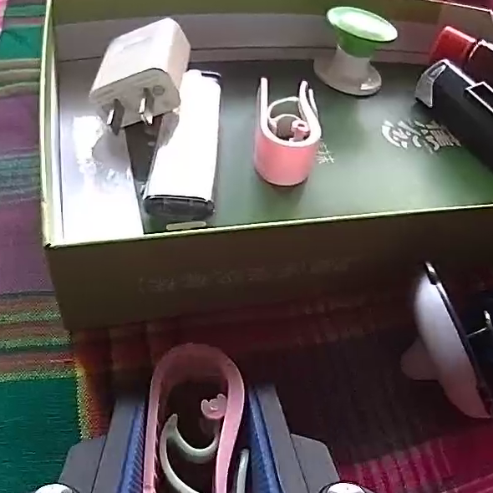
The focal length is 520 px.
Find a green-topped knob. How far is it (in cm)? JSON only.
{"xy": [357, 48], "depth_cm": 20.7}
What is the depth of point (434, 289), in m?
0.119
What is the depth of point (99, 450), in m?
0.094
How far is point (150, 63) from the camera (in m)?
0.174
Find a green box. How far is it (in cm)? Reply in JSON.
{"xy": [236, 266], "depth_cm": 13.0}
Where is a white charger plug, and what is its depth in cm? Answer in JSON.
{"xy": [138, 65], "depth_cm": 17.6}
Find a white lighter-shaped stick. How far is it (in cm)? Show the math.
Location: (185, 149)
Endpoints: (157, 146), (218, 151)
Size in the image = sqrt((218 - 157)**2 + (151 - 146)**2) = 61 px
Real size ~ 2.1 cm
Distance = focal length * real size / size in the image = 520 * 2.1 / 61 = 17.9 cm
